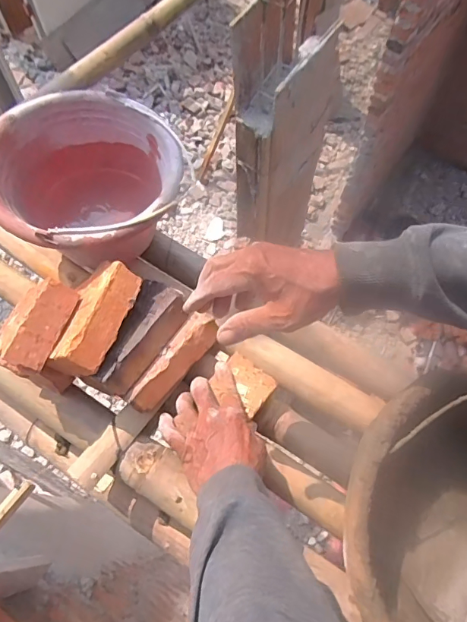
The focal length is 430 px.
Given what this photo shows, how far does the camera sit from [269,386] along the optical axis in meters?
0.564

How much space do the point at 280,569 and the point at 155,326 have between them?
31.0cm

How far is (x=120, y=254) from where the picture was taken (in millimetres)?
671

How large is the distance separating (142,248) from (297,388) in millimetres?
318

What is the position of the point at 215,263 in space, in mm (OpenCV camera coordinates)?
(-16, -45, 403)

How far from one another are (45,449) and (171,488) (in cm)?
22.3

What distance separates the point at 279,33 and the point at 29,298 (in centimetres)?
67.6

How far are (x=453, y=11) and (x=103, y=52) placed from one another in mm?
1663

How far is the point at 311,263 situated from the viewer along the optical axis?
36.1 centimetres

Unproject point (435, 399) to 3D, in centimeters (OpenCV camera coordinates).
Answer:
(19.4, 8.5, 40.2)

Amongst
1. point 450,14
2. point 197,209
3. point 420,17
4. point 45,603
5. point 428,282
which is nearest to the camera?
point 428,282

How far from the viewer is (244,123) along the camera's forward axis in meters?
0.918

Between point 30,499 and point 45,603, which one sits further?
point 30,499

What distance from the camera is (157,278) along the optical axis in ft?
2.253

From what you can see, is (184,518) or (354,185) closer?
(184,518)

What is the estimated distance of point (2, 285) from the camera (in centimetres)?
64.0

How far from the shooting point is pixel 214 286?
385 millimetres

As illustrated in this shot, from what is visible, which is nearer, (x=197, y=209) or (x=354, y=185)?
(x=354, y=185)

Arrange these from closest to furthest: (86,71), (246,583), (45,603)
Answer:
(246,583) < (45,603) < (86,71)

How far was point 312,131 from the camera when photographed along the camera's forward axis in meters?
1.080

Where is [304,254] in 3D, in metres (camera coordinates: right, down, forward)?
(0.061, -0.049, 0.367)

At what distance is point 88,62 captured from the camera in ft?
2.936

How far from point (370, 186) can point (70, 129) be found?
5.978ft
